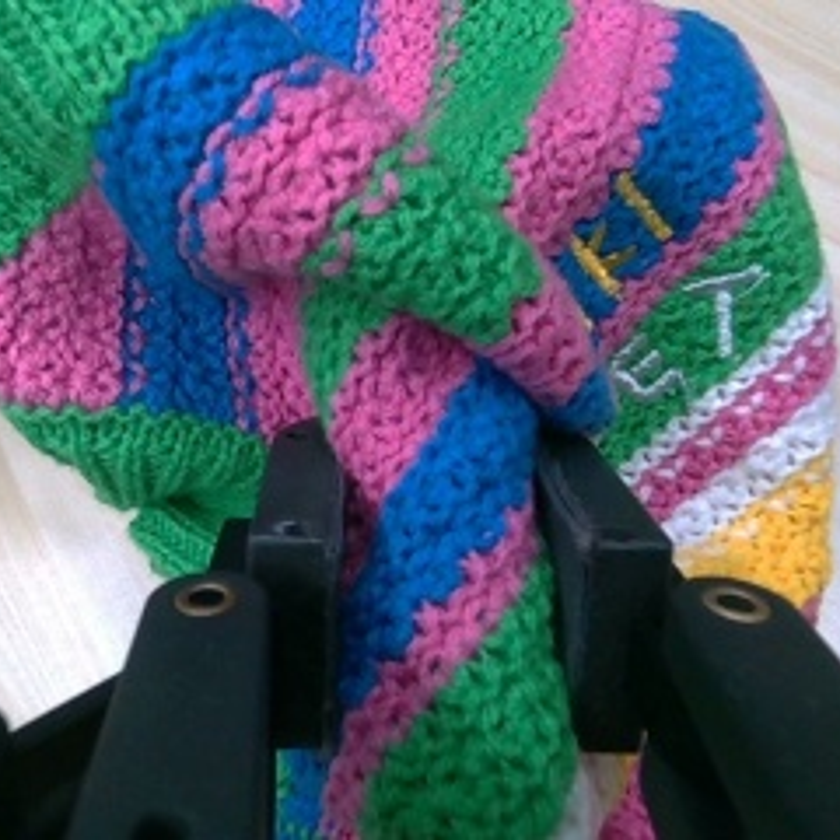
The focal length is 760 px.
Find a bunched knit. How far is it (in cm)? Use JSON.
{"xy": [432, 509], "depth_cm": 7.8}
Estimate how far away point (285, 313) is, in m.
0.09
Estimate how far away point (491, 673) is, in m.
0.07
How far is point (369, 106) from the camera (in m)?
0.07
